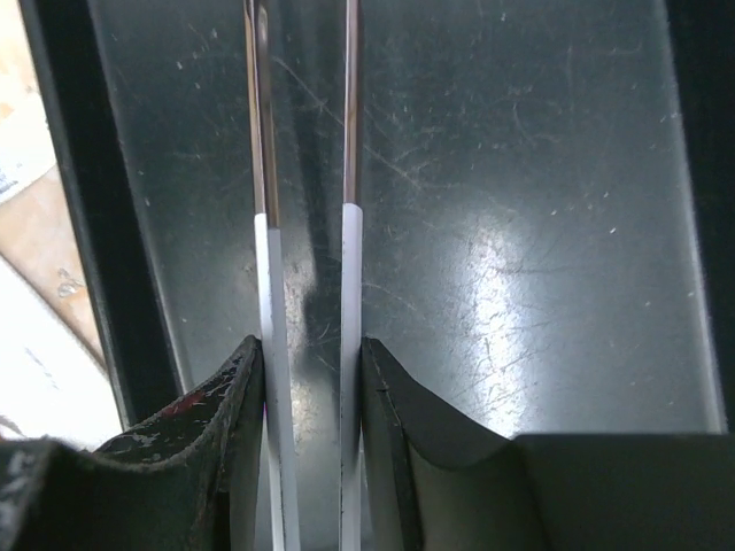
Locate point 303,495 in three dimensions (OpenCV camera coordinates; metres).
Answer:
(-0.027, 0.093, 0.207)

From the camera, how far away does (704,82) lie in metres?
0.18

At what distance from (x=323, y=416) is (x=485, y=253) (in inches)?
3.65

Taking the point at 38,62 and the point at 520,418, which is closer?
the point at 38,62

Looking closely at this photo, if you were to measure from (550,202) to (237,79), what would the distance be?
0.13 meters

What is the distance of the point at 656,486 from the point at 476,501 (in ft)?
0.04

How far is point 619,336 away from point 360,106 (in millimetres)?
135

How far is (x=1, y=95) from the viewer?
0.19 meters

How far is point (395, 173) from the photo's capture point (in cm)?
19.5

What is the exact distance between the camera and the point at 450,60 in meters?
0.19

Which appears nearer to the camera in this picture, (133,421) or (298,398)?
(133,421)

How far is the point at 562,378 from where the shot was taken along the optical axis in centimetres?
20.2

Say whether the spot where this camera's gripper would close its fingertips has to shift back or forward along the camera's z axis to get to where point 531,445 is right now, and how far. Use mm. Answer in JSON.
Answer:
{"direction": "back", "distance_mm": 113}

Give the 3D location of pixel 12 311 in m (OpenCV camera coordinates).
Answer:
(-0.149, 0.015, 0.196)

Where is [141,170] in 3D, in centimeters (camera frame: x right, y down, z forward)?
(-9.2, -4.3, 19.5)

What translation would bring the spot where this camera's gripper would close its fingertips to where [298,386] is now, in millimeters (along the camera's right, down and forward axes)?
(-14, 24, 54)

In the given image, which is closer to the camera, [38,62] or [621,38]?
[38,62]

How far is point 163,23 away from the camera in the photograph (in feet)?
0.62

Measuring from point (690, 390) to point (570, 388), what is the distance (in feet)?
0.15

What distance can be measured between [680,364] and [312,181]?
0.16 metres

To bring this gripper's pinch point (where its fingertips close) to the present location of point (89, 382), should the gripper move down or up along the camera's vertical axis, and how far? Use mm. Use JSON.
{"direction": "down", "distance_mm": 23}

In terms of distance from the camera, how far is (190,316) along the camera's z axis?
0.20m

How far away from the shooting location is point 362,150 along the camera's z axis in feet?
0.64

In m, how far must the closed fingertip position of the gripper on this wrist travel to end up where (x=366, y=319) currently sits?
0.05

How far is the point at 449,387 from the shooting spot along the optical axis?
0.20 m
